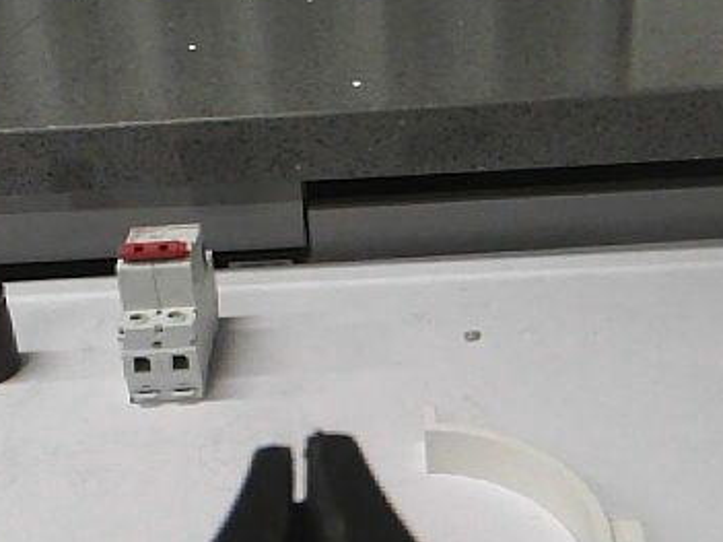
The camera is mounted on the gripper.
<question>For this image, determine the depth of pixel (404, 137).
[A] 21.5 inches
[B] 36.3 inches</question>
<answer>[A] 21.5 inches</answer>
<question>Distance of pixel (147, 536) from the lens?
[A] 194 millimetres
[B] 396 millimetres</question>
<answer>[B] 396 millimetres</answer>
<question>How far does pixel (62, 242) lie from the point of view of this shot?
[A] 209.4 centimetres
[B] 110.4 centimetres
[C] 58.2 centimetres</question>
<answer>[C] 58.2 centimetres</answer>
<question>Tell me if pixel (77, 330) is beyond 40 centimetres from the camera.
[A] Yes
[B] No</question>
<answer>[A] Yes</answer>
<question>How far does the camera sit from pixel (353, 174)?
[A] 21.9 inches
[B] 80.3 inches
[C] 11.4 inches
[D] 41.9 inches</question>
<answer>[A] 21.9 inches</answer>
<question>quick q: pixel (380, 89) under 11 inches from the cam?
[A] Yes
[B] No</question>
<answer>[B] No</answer>
